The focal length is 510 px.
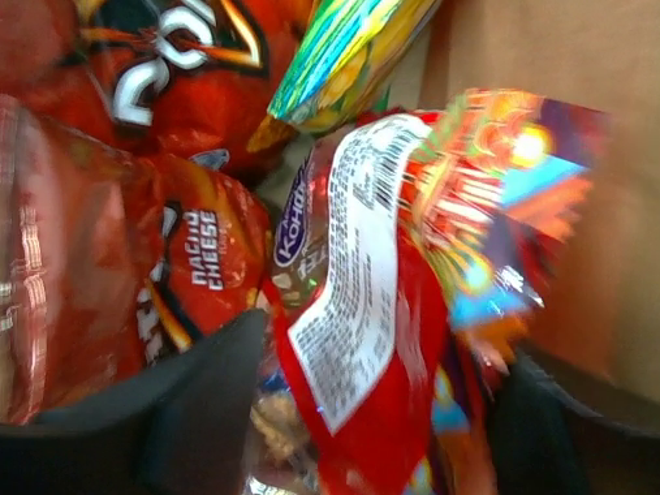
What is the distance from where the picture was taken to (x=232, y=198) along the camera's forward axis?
0.810 feet

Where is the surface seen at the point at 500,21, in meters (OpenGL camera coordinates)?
(0.067, 0.089, -0.195)

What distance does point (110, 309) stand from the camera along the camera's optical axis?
0.503ft

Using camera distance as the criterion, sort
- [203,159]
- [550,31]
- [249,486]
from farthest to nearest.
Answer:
[203,159] → [249,486] → [550,31]

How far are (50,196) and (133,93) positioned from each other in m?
0.064

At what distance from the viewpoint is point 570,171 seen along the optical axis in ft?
0.308

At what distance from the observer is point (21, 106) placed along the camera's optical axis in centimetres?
13.4

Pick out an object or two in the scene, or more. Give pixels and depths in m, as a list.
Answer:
- green-yellow packet (357, 18): 0.184 m
- red multicolour packet (383, 318): 0.146 m

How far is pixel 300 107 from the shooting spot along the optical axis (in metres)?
0.192

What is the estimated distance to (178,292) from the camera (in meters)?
0.223

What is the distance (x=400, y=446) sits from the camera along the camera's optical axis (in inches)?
5.26

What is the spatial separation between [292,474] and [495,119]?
147 millimetres

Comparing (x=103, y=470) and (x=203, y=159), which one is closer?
(x=103, y=470)

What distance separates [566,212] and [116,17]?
0.148 meters

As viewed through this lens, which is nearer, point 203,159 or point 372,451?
point 372,451

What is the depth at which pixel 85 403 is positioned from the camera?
0.085 m

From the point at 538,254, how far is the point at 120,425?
0.251 feet

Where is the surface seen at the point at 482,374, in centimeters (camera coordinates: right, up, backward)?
(3.2, -2.7, -10.6)
